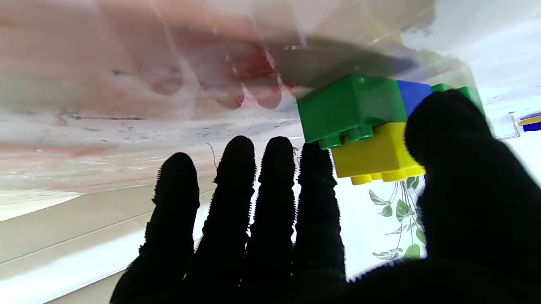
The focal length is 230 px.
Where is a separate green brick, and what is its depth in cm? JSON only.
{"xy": [357, 104], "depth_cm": 7.8}
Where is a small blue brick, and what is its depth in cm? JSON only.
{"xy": [416, 92], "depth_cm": 9.8}
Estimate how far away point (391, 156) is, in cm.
7.9
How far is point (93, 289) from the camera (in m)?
0.366
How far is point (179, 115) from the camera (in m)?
0.098
